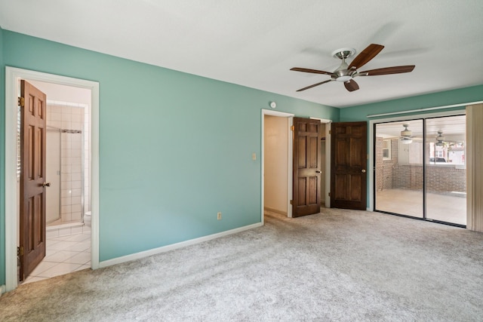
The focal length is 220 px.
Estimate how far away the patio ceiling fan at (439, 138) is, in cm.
493.8
